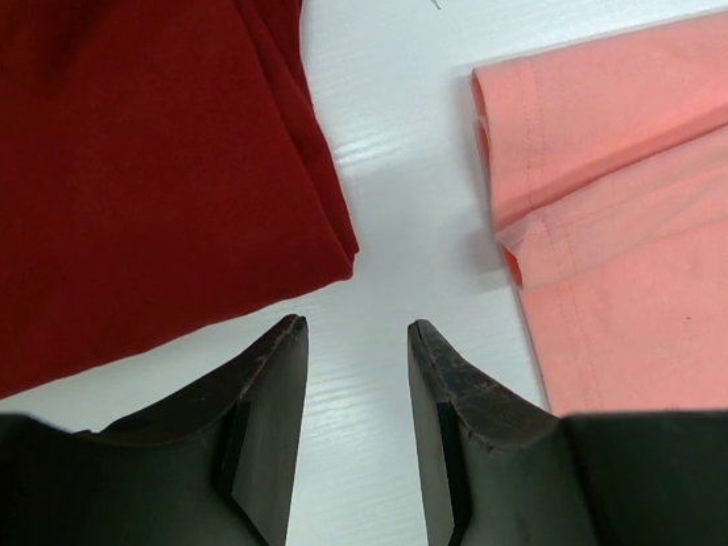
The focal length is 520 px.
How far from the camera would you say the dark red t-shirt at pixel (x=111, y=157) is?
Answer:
~20.2 centimetres
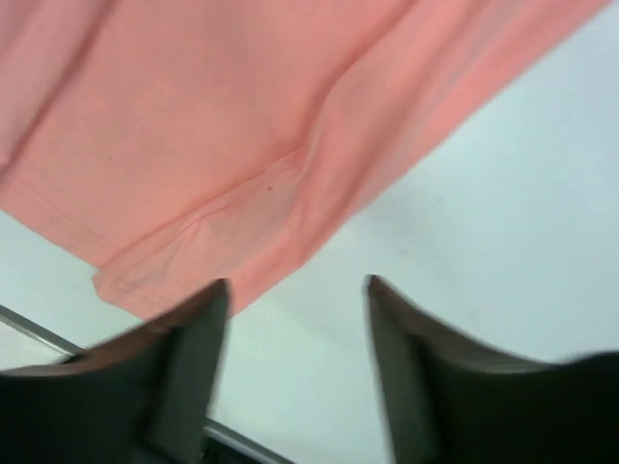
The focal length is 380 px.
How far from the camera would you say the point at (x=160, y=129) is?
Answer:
~20.6 centimetres
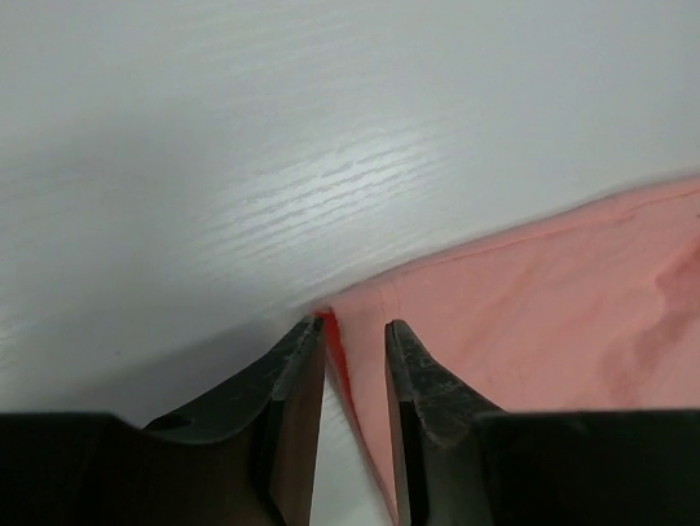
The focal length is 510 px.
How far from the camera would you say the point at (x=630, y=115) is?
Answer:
~25.6 centimetres
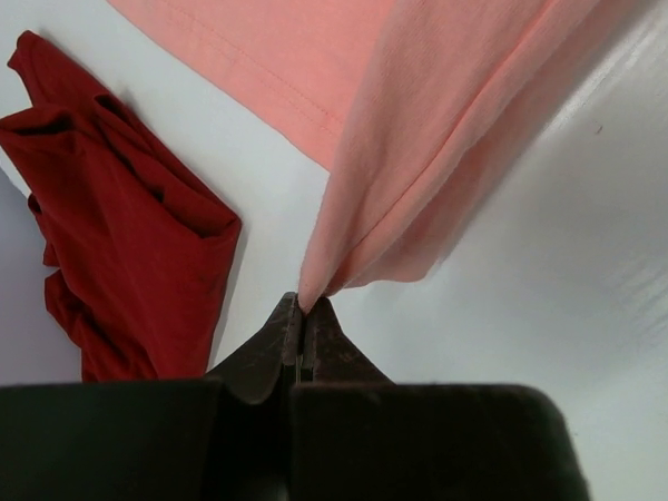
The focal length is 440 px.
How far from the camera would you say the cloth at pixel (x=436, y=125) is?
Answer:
~13.5 centimetres
